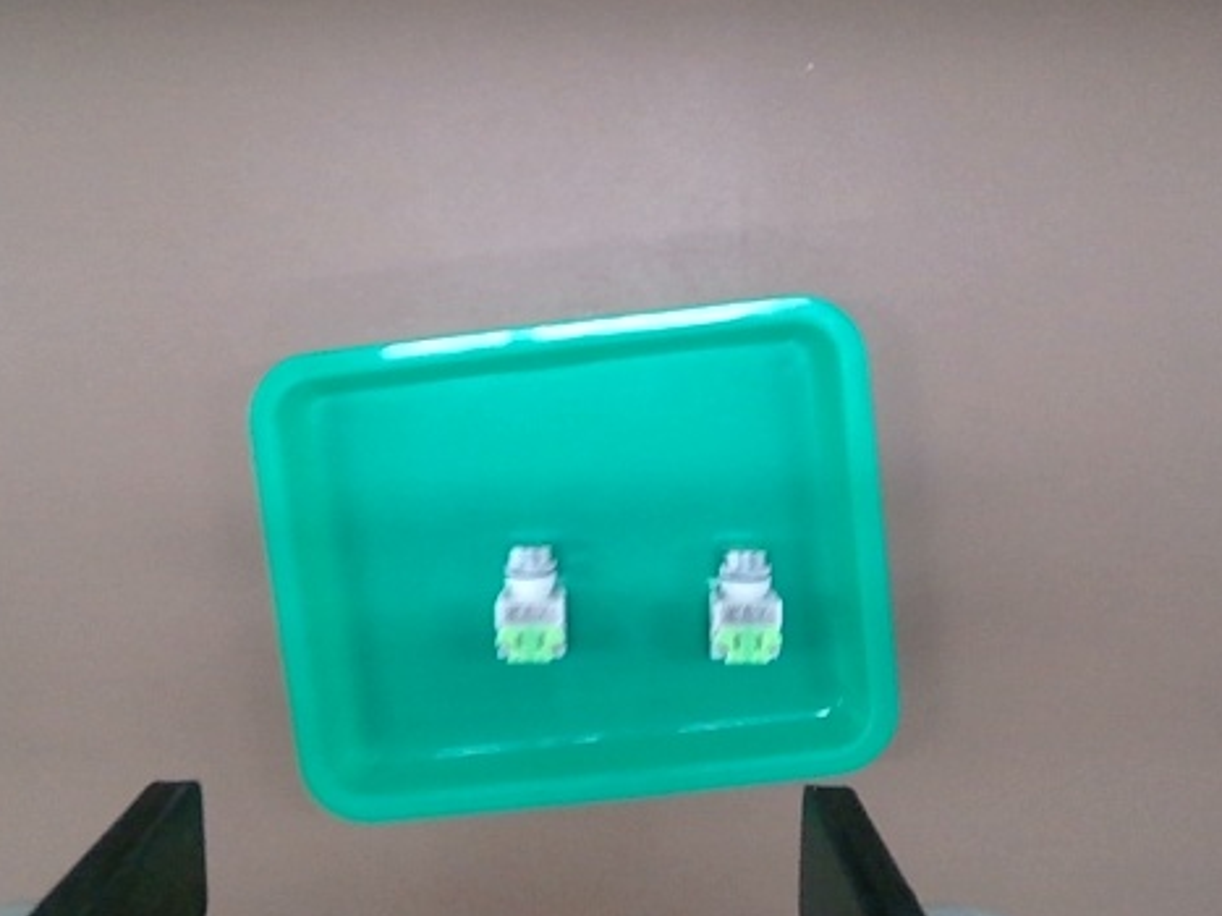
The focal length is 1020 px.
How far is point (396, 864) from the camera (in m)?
0.598
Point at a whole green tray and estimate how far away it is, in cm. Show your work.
Location: (642, 440)
Edges: (275, 595), (881, 528)
Apparent size = √((881 - 275)² + (595 - 528)²) = 610 px
Physical size ≈ 33.2 cm
Depth = focal length × physical size / apparent size = 1020 × 33.2 / 610 = 55.5 cm
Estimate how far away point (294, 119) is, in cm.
56.1
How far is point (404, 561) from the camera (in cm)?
58.3
